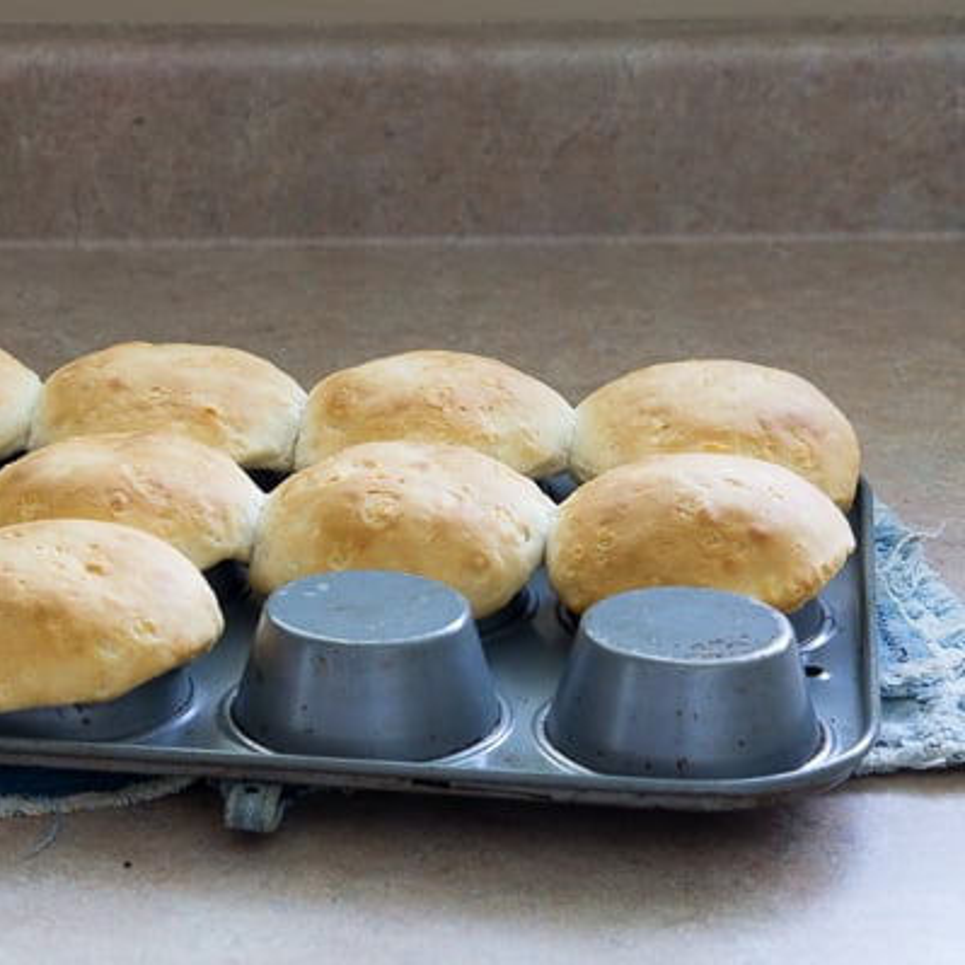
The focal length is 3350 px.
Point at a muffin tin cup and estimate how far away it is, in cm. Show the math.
Location: (685, 688)
Edge pixels: (559, 683), (809, 695)
Size in pixels = √((809 − 559)² + (695 − 683)²) = 250 px
Real size ≈ 6.5 cm
Distance from the camera = focal length × real size ÷ size in pixels = 3350 × 6.5 ÷ 250 = 87.1 cm
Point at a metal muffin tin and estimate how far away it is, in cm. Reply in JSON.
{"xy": [269, 772], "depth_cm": 88.5}
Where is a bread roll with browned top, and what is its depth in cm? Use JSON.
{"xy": [49, 617], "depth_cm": 90.4}
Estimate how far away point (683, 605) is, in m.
0.902
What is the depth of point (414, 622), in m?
0.898
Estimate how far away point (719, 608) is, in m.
0.900
